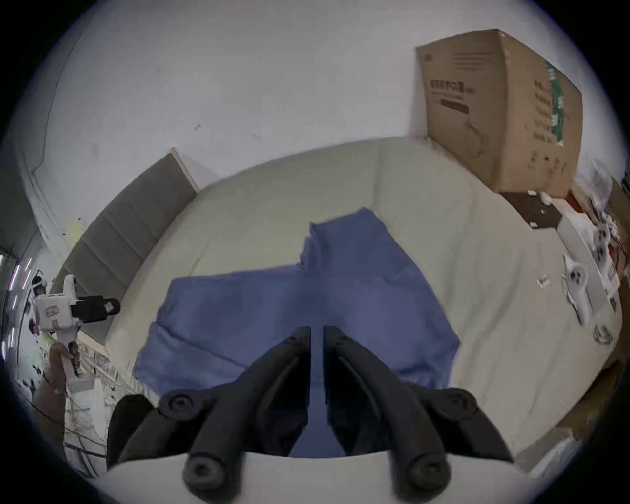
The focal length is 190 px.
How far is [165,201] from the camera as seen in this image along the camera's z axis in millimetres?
867

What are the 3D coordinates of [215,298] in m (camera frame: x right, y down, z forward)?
(-0.232, 0.107, 0.387)

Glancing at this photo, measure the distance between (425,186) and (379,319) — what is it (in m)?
0.408

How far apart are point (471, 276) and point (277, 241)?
1.409 ft

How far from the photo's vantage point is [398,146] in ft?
2.309

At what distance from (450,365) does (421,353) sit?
0.050 metres

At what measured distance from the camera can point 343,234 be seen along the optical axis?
0.403m

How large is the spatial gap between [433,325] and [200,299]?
0.490 m

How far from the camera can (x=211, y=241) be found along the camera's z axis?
56.2 centimetres

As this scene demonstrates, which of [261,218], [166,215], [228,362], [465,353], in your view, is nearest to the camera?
[465,353]

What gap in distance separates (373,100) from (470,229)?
2.625 ft

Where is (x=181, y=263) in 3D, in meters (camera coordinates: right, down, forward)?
(-0.461, 0.039, 0.537)

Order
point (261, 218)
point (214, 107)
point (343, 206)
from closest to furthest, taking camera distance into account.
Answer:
point (343, 206)
point (261, 218)
point (214, 107)

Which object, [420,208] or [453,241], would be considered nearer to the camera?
[453,241]

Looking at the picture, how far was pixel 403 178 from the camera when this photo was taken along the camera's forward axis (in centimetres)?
50.7

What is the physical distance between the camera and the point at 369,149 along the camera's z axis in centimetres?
73.1

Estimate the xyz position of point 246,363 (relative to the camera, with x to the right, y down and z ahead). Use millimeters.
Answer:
(-113, 184, 261)

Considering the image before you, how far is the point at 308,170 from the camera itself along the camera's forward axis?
0.719m

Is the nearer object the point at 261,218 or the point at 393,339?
the point at 393,339

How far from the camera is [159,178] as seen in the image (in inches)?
32.20

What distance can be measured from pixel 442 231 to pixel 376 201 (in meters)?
0.186

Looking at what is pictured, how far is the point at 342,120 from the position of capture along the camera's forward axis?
80.2 centimetres

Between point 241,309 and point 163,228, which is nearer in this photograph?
point 241,309
